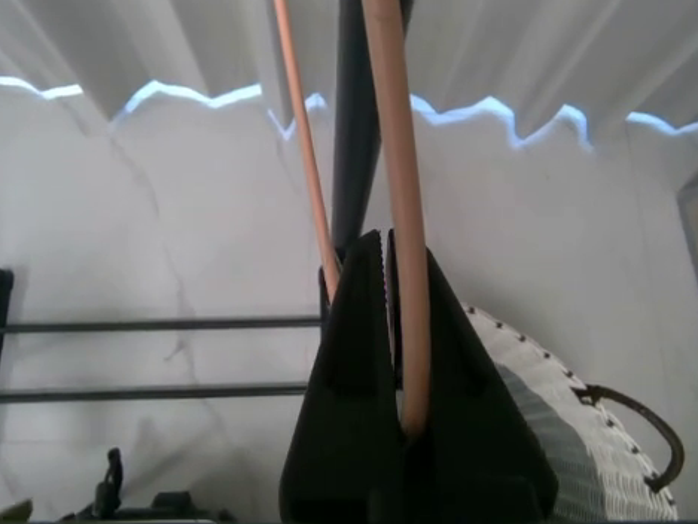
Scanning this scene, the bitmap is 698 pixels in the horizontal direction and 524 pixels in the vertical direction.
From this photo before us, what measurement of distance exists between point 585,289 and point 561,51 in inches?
20.64

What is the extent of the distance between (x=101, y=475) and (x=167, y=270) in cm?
43.4

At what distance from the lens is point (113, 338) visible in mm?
1022

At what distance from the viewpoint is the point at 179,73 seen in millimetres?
1107

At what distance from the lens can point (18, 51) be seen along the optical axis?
3.366 feet

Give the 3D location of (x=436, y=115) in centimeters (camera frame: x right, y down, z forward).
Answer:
(21.9, -36.7, 120.6)

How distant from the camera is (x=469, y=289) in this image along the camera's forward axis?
110.0 centimetres

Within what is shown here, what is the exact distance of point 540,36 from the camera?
0.966 meters

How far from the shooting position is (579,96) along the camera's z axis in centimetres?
113.4

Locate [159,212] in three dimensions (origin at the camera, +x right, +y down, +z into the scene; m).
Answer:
(-0.435, -0.115, 1.105)

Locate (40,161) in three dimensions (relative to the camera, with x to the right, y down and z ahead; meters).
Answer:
(-0.725, -0.237, 1.119)

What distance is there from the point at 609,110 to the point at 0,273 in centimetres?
141.6

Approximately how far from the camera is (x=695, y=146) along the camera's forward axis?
123.3cm

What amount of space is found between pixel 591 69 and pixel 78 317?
1214mm

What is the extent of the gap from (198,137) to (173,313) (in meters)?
0.430

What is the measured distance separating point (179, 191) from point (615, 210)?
41.37 inches

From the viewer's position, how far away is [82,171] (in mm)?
1119

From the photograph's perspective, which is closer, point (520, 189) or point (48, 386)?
point (48, 386)

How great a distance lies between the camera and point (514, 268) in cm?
112.0

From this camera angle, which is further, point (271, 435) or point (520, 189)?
point (520, 189)
